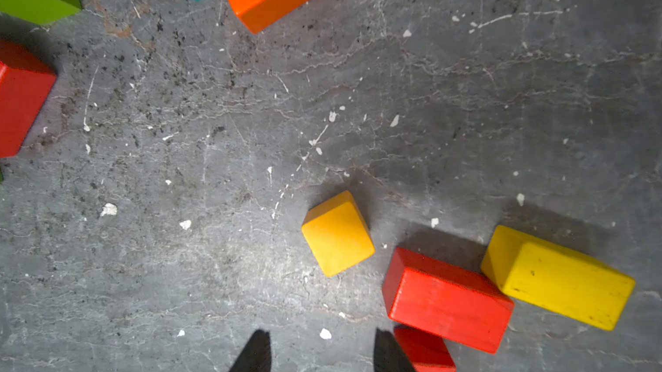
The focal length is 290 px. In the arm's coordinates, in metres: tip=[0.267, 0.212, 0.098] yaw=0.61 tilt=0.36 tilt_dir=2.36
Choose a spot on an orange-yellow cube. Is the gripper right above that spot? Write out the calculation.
Orange-yellow cube: pixel (338, 233)
Going straight down, the gripper lands at: (338, 266)
Error right in the picture ≈ 0.000 m
Error up in the picture ≈ 0.017 m
Picture right, in the arm's axes = (cos(yaw), sin(yaw)) = (cos(0.61), sin(0.61)) = (0.820, 0.573)
Picture up, in the arm's axes = (-sin(yaw), cos(yaw)) = (-0.573, 0.820)
Move = error right * picture right + error up * picture up = 0.000 * (0.820, 0.573) + 0.017 * (-0.573, 0.820) = (-0.010, 0.014) m
Target = tip + move = (0.267, 0.212) + (-0.010, 0.014) = (0.257, 0.226) m
Distance to move = sqrt((-0.010)^2 + 0.014^2) = 0.017 m
Lined up (within 0.02 m)? 0.017 < 0.02, so yes
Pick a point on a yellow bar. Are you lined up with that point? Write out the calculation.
Yellow bar: pixel (558, 276)
Going straight down, the gripper lands at: (338, 266)
Error right in the picture ≈ 0.112 m
Error up in the picture ≈ -0.002 m
Picture right, in the arm's axes = (cos(yaw), sin(yaw)) = (cos(0.61), sin(0.61)) = (0.820, 0.573)
Picture up, in the arm's axes = (-sin(yaw), cos(yaw)) = (-0.573, 0.820)
Move = error right * picture right + error up * picture up = 0.112 * (0.820, 0.573) + (-0.002) * (-0.573, 0.820) = (0.093, 0.063) m
Target = tip + move = (0.267, 0.212) + (0.093, 0.063) = (0.360, 0.275) m
Distance to move = sqrt(0.093^2 + 0.063^2) = 0.112 m
Lined up (within 0.02 m)? 0.112 >= 0.02, so no
